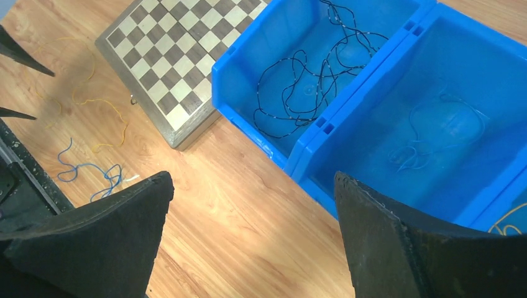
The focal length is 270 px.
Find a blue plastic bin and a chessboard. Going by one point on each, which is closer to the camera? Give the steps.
Blue plastic bin: at (449, 79), depth ~ 32.9 cm
Chessboard: at (161, 46), depth ~ 45.9 cm
Compare the depths: 32.9 < 45.9
Answer: blue plastic bin
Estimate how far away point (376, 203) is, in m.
0.095
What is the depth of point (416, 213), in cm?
8.8
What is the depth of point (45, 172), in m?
0.512
